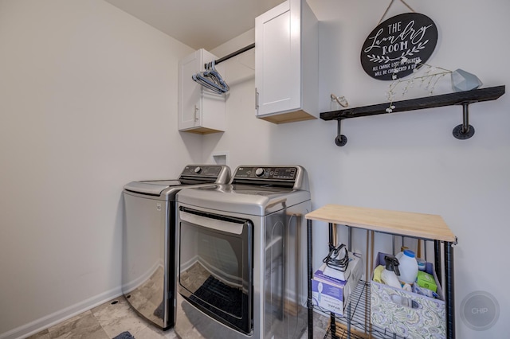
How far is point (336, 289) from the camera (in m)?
0.916
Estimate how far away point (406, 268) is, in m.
0.879
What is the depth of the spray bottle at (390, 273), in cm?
87.5
